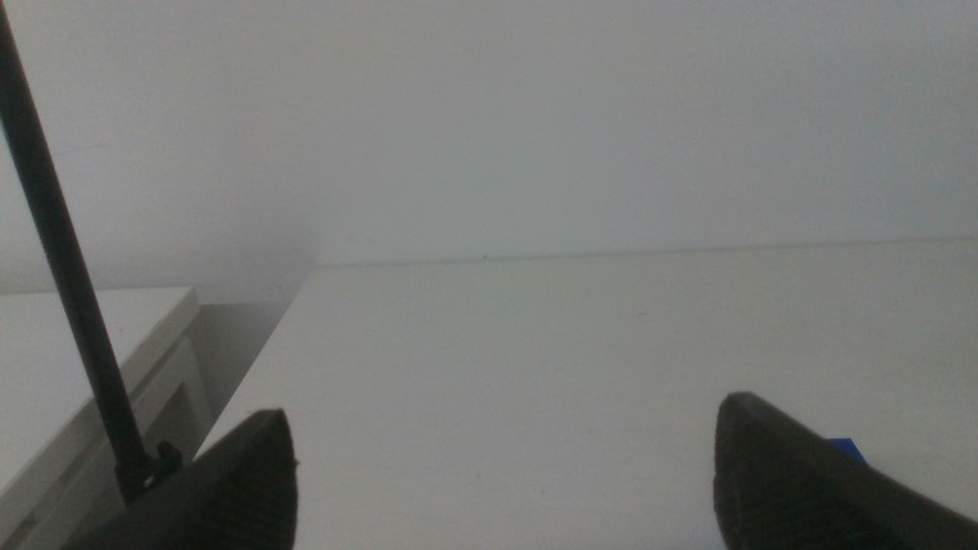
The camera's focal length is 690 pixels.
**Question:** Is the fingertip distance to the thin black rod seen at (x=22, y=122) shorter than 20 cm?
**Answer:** No

